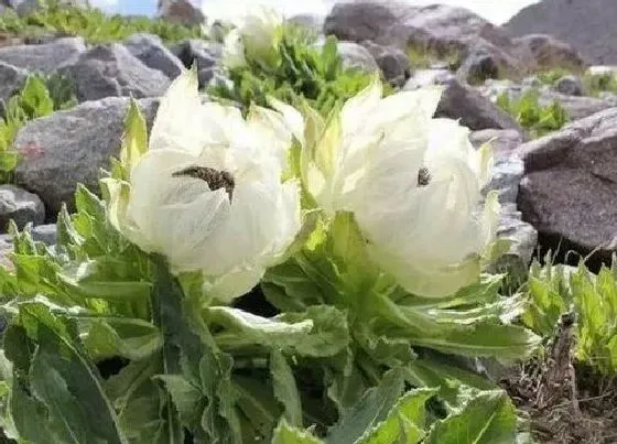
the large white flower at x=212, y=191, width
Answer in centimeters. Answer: 14.3 centimeters
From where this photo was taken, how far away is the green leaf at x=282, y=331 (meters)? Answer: 1.016 meters
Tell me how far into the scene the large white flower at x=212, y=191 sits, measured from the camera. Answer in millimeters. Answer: 998 millimeters
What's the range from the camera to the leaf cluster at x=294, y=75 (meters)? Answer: 2.356 meters
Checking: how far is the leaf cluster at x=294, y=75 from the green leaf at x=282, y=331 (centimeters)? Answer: 137.1 centimeters
